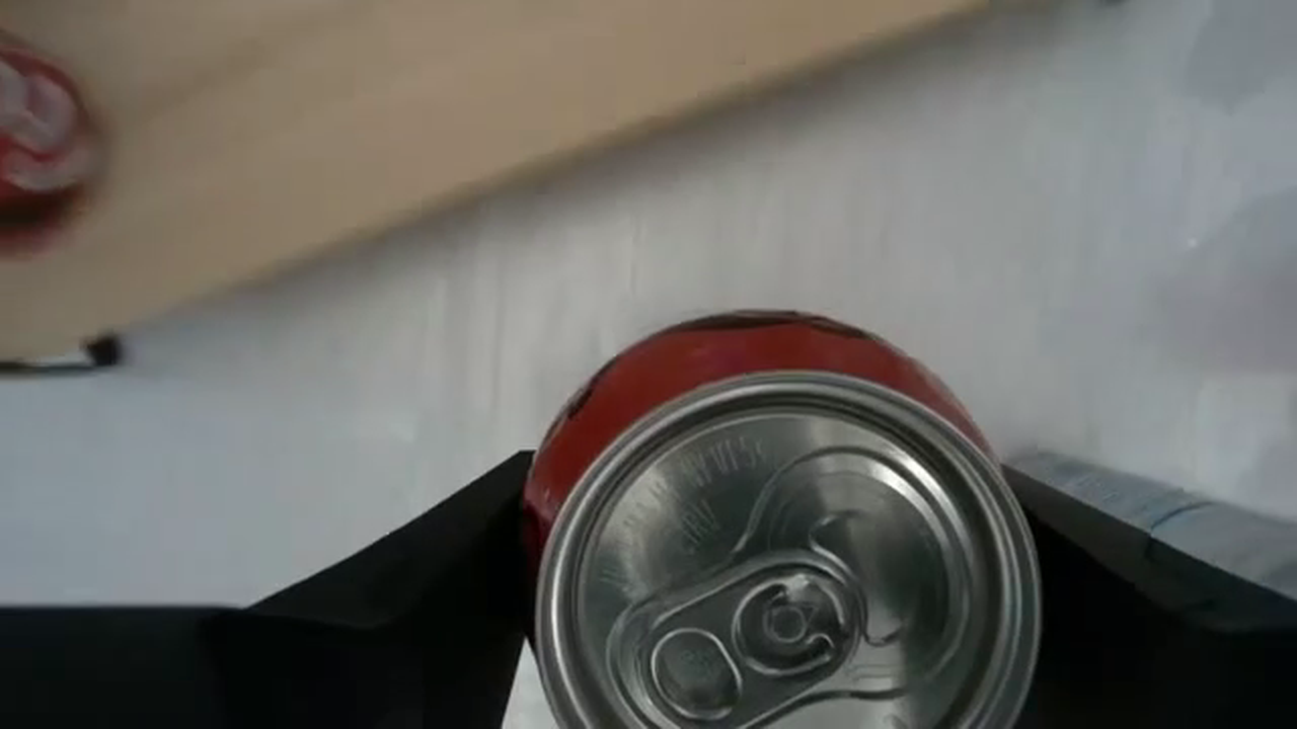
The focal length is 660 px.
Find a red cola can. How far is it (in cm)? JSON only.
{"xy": [781, 537], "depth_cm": 7.5}
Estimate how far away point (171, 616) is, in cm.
3.9
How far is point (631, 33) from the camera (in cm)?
18.9
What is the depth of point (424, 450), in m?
0.24
